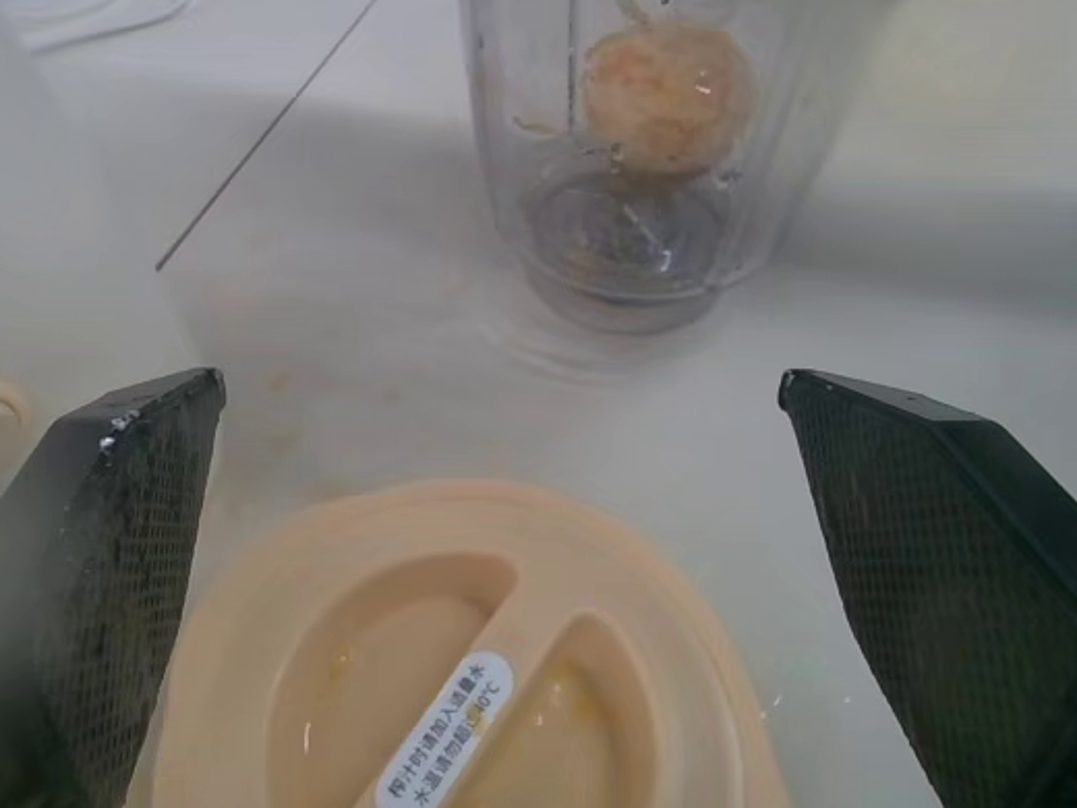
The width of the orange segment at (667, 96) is 41 millimetres.
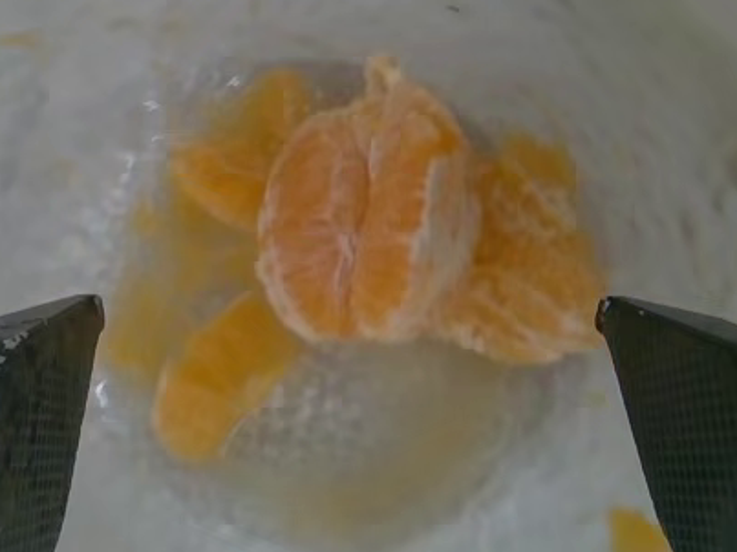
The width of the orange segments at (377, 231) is 47 millimetres.
